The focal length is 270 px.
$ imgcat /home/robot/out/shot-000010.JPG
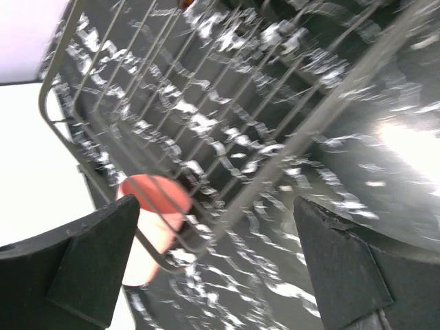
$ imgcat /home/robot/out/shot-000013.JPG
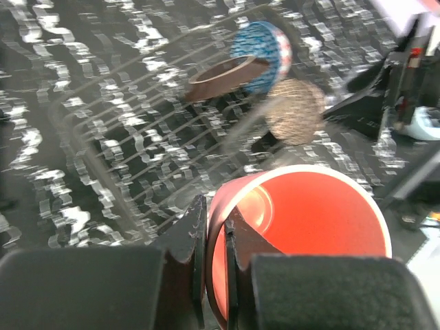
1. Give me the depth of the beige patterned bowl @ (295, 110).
48.5 centimeters
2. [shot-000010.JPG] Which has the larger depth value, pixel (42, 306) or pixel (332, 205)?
pixel (332, 205)
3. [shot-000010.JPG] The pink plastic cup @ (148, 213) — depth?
29.4 centimeters
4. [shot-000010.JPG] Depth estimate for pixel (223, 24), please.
32.1 centimeters
